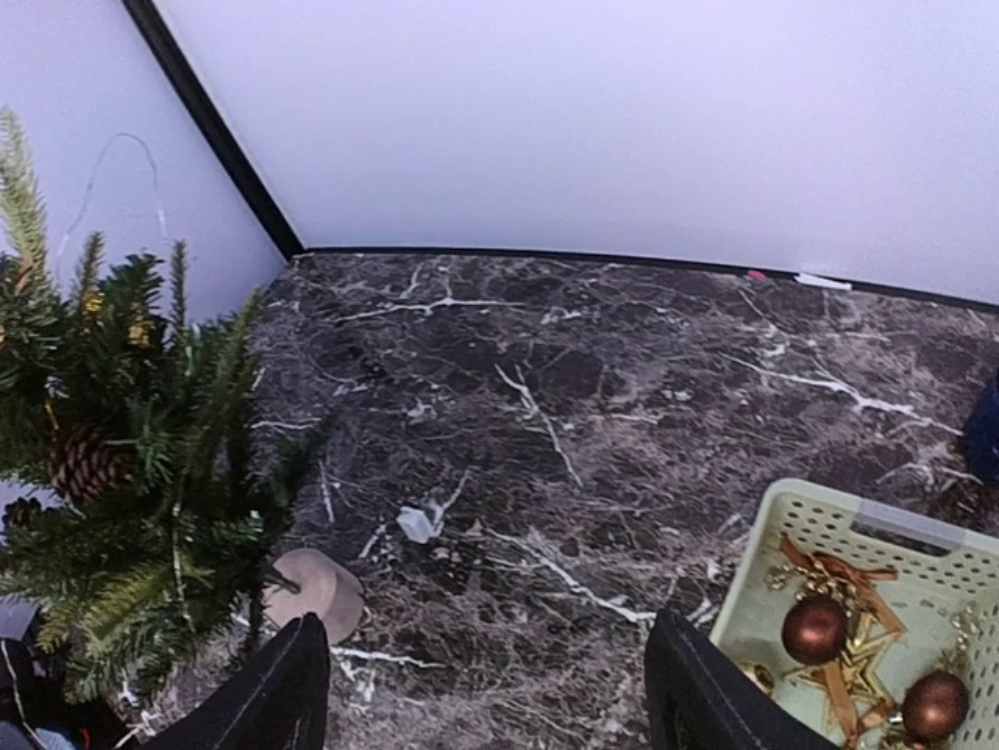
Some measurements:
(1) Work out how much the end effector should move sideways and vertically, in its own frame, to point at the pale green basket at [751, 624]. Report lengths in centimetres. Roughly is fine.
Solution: right by 19, down by 21
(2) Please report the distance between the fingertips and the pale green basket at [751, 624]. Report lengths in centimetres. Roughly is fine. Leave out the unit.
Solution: 32
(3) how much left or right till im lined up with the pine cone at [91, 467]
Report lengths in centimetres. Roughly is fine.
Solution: left by 17
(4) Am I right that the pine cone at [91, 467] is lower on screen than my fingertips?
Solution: no
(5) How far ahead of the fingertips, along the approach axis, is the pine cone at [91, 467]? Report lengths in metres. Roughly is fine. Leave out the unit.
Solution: 0.09
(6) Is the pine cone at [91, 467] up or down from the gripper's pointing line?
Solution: down
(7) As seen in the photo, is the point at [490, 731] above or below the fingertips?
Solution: below
